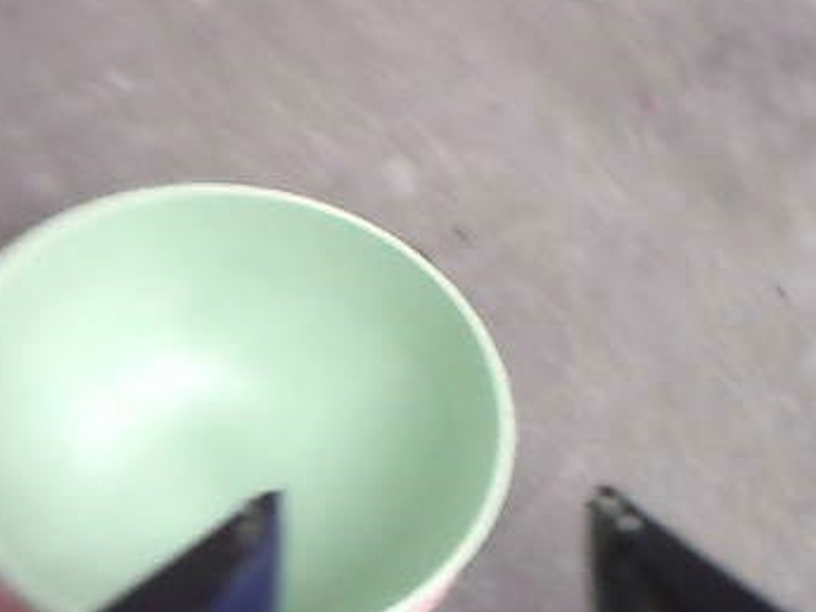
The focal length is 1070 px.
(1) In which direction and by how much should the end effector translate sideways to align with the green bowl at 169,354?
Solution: 9.0 cm to the left
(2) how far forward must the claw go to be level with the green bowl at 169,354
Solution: 21.9 cm
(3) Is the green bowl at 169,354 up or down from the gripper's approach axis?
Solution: down
